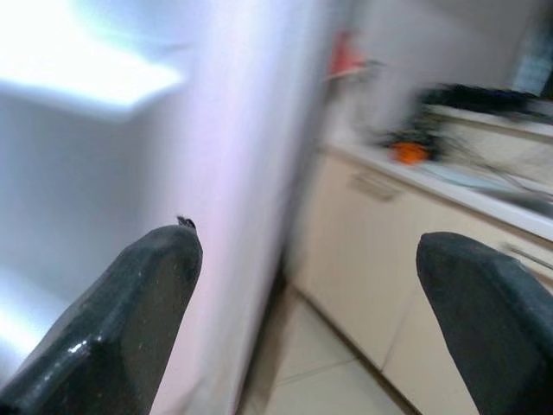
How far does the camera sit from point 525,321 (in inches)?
2.39

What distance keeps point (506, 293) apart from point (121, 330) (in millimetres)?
69

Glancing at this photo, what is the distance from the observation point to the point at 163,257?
0.07 m

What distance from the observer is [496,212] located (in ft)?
2.70

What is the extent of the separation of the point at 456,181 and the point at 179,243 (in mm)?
954

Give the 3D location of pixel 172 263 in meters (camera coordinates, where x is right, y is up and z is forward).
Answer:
(-0.023, -0.012, 0.078)

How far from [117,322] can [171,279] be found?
0.02 m

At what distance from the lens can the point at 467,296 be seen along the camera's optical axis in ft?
0.25

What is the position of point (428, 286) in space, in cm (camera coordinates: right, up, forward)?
(4.1, -2.1, 9.4)

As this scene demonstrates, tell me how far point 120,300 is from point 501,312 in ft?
0.23

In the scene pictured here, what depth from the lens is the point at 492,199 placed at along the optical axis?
844mm

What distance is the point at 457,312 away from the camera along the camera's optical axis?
8.0 centimetres

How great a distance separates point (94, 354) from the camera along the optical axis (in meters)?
0.06

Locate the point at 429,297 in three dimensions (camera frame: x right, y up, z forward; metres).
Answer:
(0.041, -0.024, 0.095)

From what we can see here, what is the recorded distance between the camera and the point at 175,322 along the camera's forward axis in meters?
0.09

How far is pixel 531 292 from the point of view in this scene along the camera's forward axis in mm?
64
